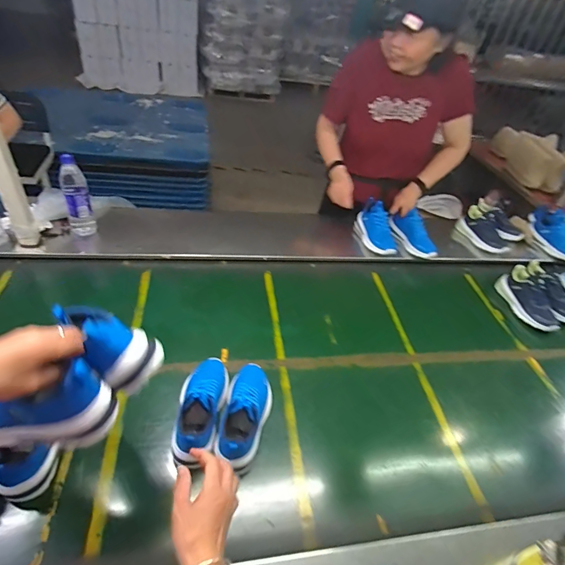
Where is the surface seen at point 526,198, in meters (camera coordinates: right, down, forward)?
(1.254, -0.427, 1.919)

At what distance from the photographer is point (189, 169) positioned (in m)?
2.175

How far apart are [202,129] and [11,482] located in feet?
7.541

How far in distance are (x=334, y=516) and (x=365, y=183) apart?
1.117 meters

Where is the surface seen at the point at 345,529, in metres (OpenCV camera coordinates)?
(0.110, 0.433, 0.631)

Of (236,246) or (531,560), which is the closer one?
(531,560)

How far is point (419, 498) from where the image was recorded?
70.1 cm

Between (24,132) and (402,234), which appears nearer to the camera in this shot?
(402,234)

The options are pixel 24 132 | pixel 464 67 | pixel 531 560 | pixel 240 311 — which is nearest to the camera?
pixel 531 560

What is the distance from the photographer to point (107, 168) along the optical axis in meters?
2.091

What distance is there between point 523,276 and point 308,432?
909mm

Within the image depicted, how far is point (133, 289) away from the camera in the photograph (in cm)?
103.3

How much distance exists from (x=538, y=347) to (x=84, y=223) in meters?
1.415

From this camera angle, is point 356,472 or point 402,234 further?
point 402,234

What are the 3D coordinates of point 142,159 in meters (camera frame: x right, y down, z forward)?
(-0.787, -0.684, 2.111)

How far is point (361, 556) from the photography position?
1.935ft

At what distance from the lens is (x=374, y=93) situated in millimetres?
1227

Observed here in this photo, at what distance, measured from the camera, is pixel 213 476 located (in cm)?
47.7

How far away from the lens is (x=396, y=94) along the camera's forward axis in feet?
3.979

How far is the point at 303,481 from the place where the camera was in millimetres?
694

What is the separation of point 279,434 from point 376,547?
0.852 ft

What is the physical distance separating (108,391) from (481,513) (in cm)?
70.6

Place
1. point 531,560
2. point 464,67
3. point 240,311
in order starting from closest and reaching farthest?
point 531,560
point 240,311
point 464,67
